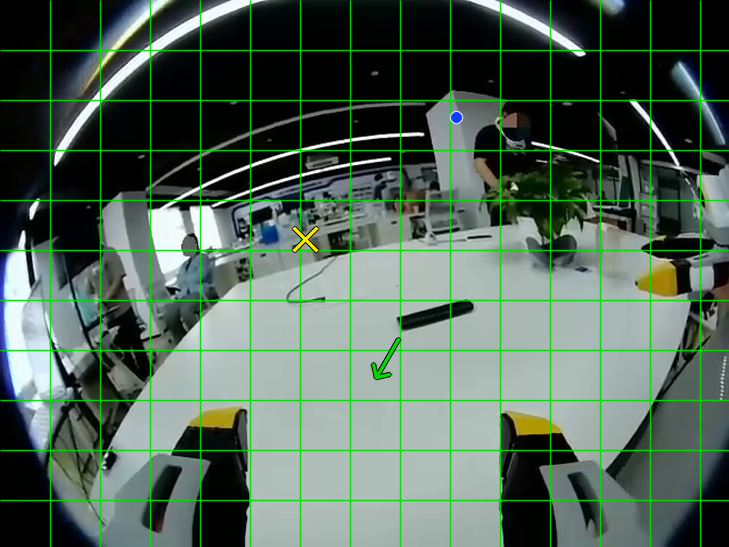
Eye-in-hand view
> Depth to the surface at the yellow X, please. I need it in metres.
Approx. 2.58 meters.
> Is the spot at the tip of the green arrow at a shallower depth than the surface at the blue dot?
Yes.
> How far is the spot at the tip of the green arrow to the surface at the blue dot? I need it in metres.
Approx. 3.35 meters.
